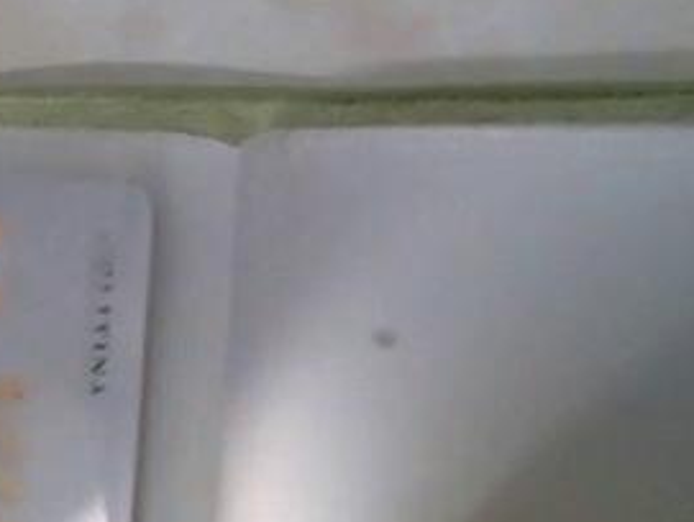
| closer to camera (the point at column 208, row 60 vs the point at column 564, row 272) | the point at column 564, row 272 |
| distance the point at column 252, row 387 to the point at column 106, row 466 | 0.02 m |
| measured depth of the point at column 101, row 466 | 0.11 m |
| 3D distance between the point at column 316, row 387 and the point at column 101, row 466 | 0.03 m |
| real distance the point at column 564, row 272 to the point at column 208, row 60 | 0.05 m |
